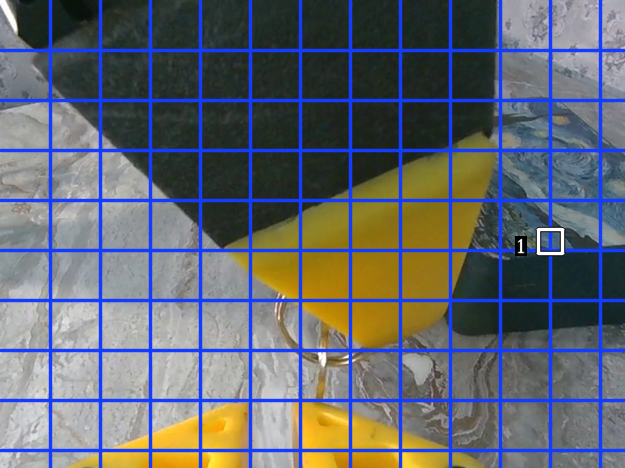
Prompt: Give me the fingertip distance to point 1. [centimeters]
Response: 21.1

